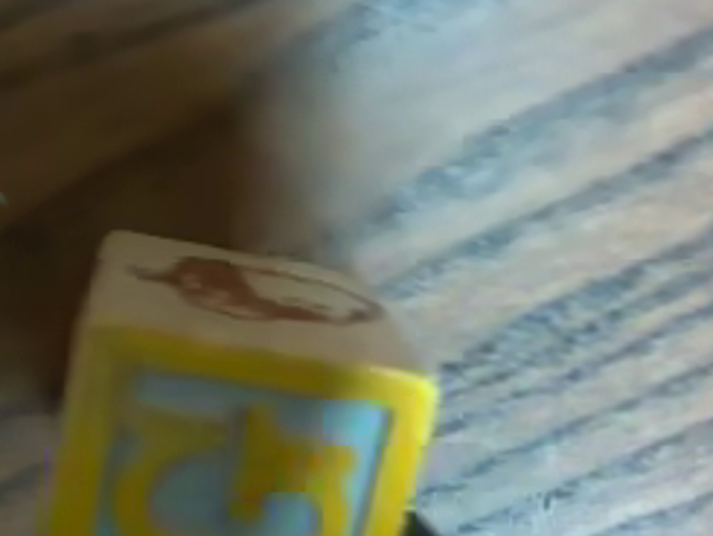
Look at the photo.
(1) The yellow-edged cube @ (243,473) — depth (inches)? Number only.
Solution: 3.1
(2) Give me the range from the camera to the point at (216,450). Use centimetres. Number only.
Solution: 7.7
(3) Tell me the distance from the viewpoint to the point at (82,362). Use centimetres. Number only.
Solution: 7.5
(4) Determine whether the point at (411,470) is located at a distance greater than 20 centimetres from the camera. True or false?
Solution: false
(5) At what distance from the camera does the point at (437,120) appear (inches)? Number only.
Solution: 4.1
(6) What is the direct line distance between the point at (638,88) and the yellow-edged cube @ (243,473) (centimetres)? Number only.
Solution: 6.0
